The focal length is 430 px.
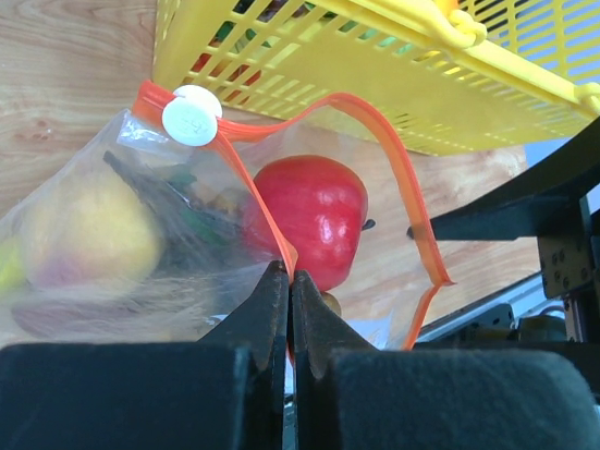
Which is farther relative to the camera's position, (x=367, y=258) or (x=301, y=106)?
(x=367, y=258)

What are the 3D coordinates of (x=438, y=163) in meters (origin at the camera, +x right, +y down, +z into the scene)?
(0.190, -0.084, 0.587)

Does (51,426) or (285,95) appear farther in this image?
(285,95)

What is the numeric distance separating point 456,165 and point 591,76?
197mm

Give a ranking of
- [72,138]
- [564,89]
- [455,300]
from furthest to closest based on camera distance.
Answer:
[455,300] → [72,138] → [564,89]

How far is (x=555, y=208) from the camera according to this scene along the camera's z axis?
218 mm

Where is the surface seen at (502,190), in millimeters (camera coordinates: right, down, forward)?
(106, -18, 224)

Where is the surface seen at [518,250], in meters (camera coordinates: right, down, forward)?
(0.345, 0.039, 0.673)

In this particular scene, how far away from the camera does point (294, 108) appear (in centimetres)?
40.3

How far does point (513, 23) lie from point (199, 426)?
0.604 meters

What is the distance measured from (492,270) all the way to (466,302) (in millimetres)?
79

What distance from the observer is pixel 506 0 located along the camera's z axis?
1.696ft

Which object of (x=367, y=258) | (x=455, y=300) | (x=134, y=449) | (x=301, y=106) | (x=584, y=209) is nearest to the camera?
(x=134, y=449)

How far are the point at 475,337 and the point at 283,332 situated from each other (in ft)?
1.740

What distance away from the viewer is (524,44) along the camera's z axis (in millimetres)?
498

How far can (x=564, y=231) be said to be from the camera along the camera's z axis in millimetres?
229

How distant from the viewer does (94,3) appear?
1.180 ft

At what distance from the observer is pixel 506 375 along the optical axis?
0.034 metres

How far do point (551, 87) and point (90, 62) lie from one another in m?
0.360

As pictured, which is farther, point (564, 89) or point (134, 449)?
point (564, 89)

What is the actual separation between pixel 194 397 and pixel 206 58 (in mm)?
313

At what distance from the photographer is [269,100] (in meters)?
0.385

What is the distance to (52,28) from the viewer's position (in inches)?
13.38
